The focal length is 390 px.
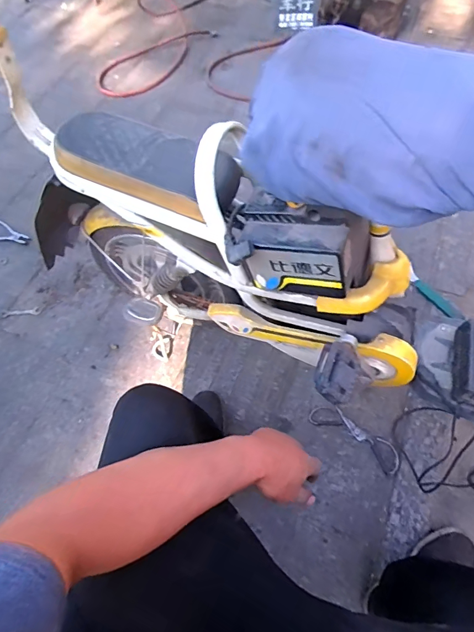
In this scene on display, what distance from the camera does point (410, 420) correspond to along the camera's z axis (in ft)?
3.417

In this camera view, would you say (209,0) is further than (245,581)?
Yes

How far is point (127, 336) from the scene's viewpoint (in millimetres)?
1172

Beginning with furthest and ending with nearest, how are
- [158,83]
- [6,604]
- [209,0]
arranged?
1. [209,0]
2. [158,83]
3. [6,604]

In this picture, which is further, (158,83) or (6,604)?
(158,83)

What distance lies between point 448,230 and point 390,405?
686mm

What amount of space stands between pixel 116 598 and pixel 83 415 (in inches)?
27.07

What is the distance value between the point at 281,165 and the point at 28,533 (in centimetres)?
45.0

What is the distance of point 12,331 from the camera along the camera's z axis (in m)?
1.206

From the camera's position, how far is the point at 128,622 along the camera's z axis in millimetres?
443

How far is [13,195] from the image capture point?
4.781 feet

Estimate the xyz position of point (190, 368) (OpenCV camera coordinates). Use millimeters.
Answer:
(-134, 149, 1115)

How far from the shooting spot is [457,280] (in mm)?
1252

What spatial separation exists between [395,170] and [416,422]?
0.827 m

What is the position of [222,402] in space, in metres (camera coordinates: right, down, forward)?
(-0.040, 0.233, 1.054)

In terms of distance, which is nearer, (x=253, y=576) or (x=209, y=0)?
(x=253, y=576)

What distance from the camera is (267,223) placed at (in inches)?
23.02

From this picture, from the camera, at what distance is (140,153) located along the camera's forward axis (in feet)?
2.113

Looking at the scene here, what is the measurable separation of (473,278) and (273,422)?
811mm

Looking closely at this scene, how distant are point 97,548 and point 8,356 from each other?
0.949m

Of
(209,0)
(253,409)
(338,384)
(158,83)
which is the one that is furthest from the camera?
(209,0)

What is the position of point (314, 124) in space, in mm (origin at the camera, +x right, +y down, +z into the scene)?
(77, -190, 385)

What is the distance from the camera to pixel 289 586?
456 mm
